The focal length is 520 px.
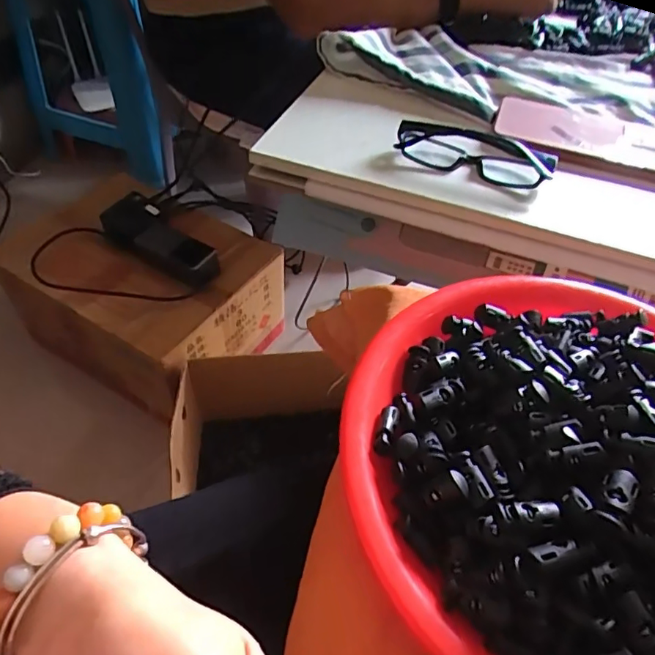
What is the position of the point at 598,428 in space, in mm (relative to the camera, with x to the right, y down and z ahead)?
(135, 50, 260)

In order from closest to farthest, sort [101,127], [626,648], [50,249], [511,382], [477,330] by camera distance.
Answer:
[626,648], [511,382], [477,330], [50,249], [101,127]

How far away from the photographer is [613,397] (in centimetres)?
27.0

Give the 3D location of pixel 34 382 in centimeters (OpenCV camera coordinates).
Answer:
(-58.2, 11.0, 104.0)

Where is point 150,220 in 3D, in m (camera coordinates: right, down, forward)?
(-0.287, -0.173, 0.848)

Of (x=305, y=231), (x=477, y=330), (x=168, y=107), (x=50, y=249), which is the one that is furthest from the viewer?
(x=168, y=107)

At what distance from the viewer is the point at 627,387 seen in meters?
0.271

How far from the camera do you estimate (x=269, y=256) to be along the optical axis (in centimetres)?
83.4

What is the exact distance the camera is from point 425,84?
21.43 inches

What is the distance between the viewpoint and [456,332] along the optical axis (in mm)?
331

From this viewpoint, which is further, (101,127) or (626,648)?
(101,127)

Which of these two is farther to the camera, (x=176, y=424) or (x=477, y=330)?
(x=176, y=424)

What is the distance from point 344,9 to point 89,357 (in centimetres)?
64.0

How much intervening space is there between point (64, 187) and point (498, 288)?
1.161 metres

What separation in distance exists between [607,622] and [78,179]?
1316 mm

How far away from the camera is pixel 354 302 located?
403mm

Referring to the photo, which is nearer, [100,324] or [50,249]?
[100,324]

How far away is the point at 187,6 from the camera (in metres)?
0.809

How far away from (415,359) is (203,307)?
495mm

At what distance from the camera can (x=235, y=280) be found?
78.9cm

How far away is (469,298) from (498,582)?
0.180 meters

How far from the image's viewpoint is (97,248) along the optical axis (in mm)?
824

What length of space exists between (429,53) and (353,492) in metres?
0.514
